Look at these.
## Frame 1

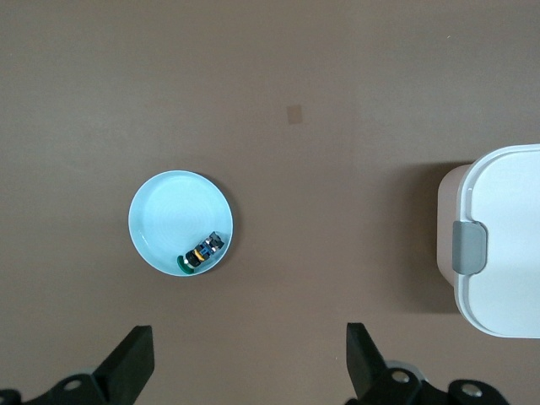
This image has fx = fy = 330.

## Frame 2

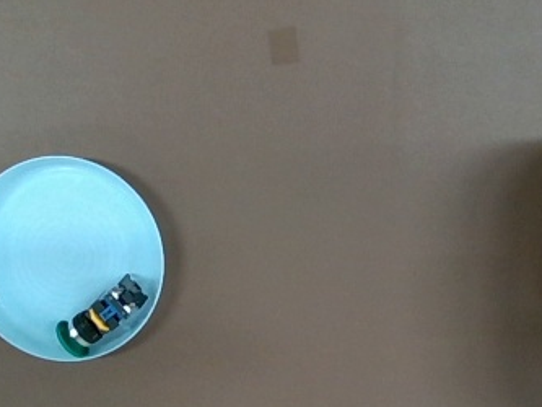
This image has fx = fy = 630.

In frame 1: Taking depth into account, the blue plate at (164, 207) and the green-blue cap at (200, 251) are 11.0 centimeters apart.
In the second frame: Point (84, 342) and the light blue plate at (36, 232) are 11.2 centimeters apart.
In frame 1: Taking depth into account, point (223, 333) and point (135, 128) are 39.8 centimeters apart.
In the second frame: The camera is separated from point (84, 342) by 53.8 centimeters.
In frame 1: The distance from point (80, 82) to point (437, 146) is 61.2 centimeters.
